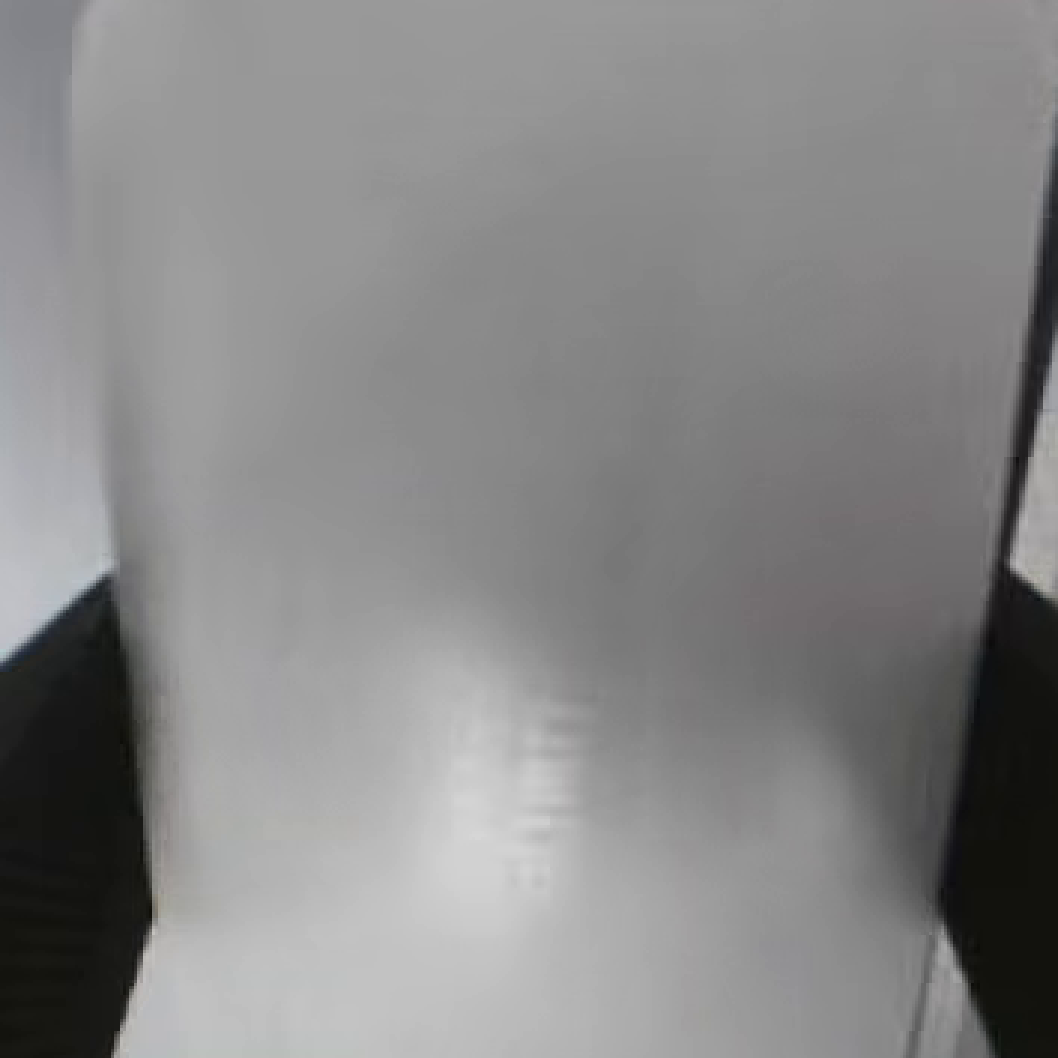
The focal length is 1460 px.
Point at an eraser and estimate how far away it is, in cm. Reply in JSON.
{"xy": [551, 381], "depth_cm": 9.0}
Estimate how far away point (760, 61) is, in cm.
8.6
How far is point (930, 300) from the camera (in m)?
0.090
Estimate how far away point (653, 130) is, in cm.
8.7
